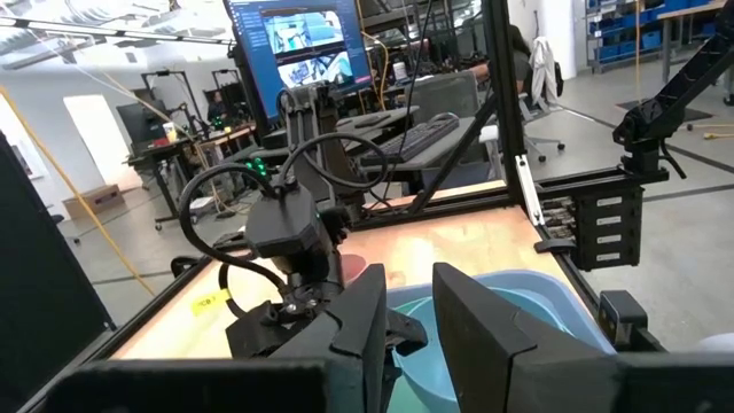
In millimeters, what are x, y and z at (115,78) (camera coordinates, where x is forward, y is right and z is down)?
(5120, -3559, -1844)

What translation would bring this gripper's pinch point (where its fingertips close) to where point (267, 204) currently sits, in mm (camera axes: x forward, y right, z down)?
(213, -99, -24)

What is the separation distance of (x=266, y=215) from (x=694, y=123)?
4577 mm

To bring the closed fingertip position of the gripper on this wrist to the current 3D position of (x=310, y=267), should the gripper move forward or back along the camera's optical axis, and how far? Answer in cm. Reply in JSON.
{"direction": "forward", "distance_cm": 21.4}

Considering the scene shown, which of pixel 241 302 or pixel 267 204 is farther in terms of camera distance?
pixel 241 302

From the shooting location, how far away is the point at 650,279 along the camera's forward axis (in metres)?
1.71

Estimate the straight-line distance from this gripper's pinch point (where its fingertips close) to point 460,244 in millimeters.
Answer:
608

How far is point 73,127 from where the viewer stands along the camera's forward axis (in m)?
4.98

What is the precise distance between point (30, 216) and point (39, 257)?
0.827 feet

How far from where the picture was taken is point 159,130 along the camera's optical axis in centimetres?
452.9

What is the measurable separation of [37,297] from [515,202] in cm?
270.4

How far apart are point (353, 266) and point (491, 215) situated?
1.335 feet

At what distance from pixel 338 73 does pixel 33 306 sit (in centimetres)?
220.8

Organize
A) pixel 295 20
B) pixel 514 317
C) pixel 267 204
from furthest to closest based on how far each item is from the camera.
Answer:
pixel 295 20
pixel 267 204
pixel 514 317

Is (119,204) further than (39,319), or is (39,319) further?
(119,204)

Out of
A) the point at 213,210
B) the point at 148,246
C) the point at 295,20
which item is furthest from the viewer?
the point at 213,210

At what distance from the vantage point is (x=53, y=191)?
4.78 m

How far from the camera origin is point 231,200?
16.479 ft

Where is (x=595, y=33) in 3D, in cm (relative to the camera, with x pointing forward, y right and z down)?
(592.7, 364.1, -285.7)

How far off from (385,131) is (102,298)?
3.13 metres

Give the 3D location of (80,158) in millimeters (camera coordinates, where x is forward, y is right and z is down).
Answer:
(5052, -3986, -715)

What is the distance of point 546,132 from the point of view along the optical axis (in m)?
4.41

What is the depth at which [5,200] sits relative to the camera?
81.26 inches

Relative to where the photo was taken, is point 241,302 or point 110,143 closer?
point 241,302

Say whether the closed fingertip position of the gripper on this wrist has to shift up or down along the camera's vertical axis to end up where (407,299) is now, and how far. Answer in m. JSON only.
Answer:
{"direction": "down", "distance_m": 0.112}

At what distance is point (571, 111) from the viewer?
16.130ft

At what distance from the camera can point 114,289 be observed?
3.31 metres
